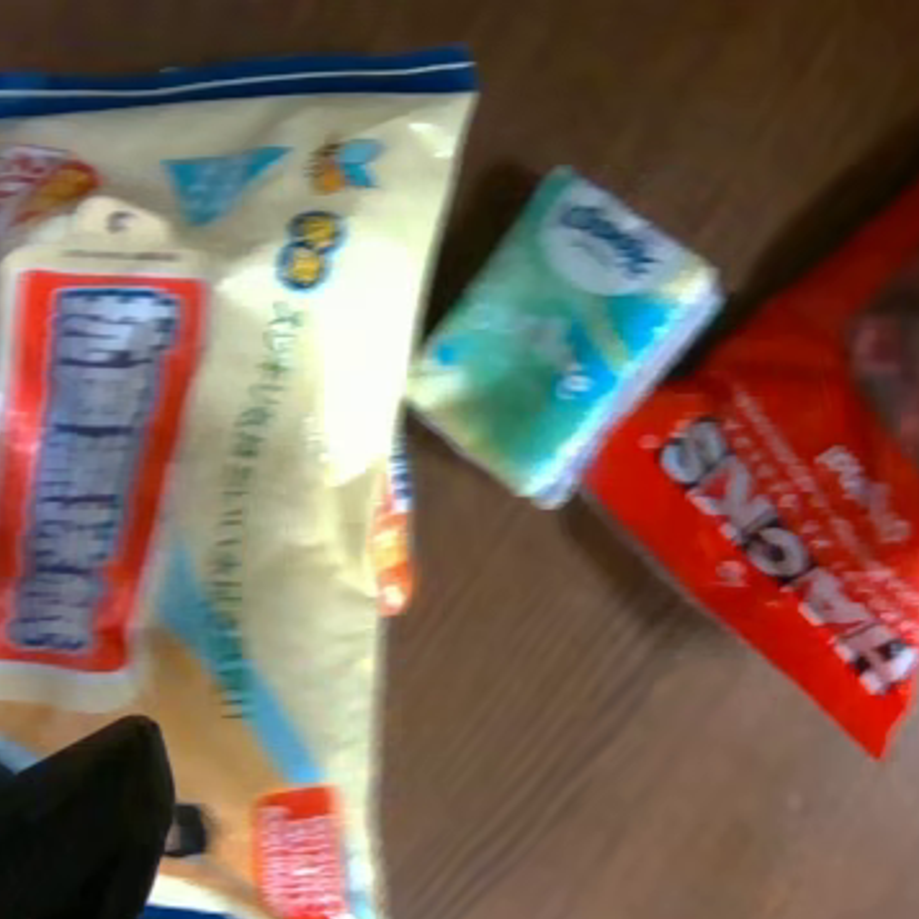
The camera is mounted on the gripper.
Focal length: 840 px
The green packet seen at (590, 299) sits 13.8 cm from the gripper's fingertips.
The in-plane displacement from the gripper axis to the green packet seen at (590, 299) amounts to 0.6 cm right and 2.0 cm up.
